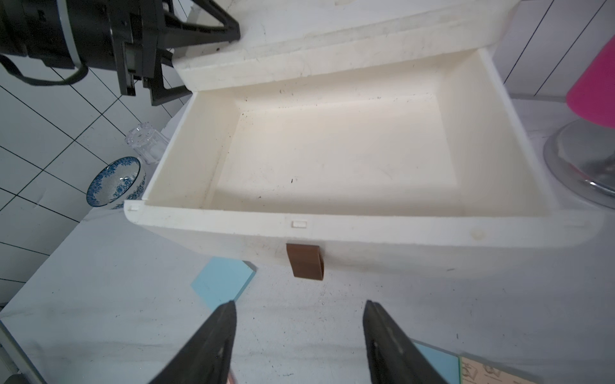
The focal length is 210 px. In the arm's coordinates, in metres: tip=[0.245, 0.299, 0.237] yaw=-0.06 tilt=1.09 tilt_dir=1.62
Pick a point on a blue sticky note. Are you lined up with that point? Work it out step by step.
Blue sticky note: pixel (221, 283)
Going straight down, the gripper lands at: (336, 342)
Offset right in the image: about -0.174 m
Offset up in the image: about 0.074 m
Image right, in the arm's axes = (cos(yaw), sin(yaw)) = (cos(-0.06), sin(-0.06)) = (0.998, -0.060)
Image up, in the arm's axes = (-sin(yaw), cos(yaw)) = (0.060, 0.998)
Move = offset right * image right + offset up * image up = -0.174 * (0.998, -0.060) + 0.074 * (0.060, 0.998) = (-0.169, 0.084) m
Goal = tip + move = (0.245, 0.299) + (-0.169, 0.084) = (0.076, 0.383) m
Length of the move = sqrt((-0.169)^2 + 0.084^2) = 0.189 m
Lined up (within 0.02 m)? 0.189 >= 0.02, so no
